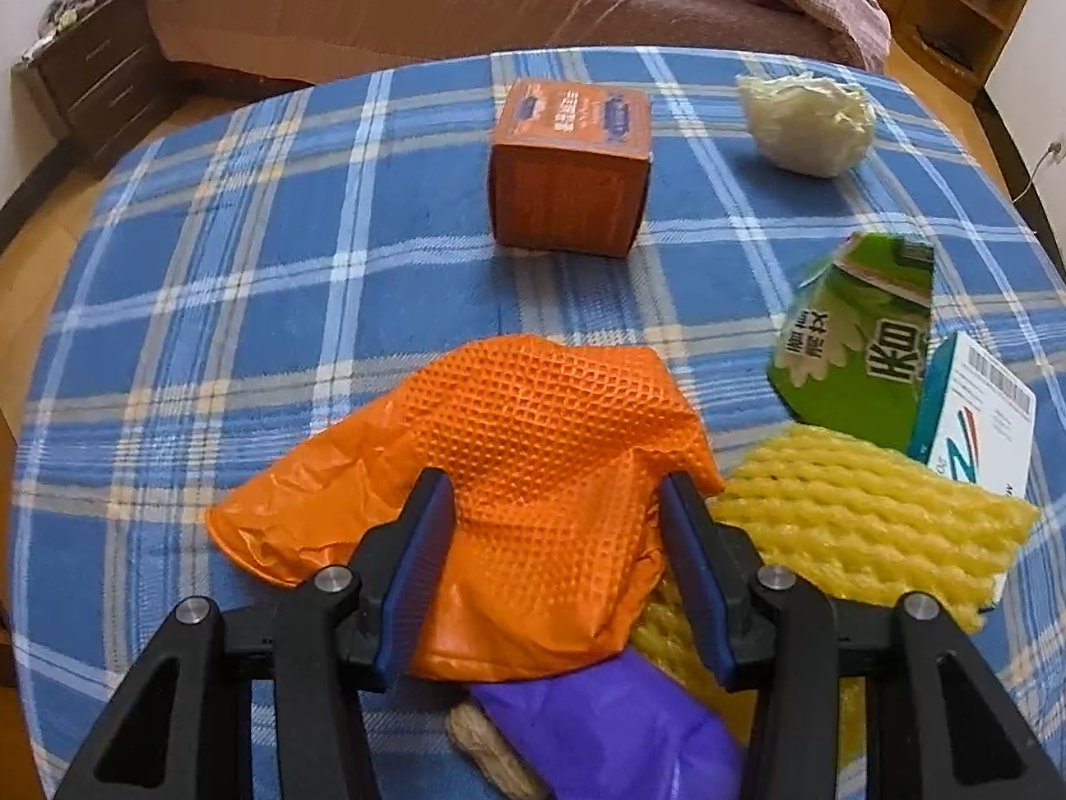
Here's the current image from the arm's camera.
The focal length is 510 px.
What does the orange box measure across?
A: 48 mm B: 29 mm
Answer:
A
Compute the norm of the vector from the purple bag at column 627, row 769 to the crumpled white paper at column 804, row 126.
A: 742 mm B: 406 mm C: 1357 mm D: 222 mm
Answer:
D
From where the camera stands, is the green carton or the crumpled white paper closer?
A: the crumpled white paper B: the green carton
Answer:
B
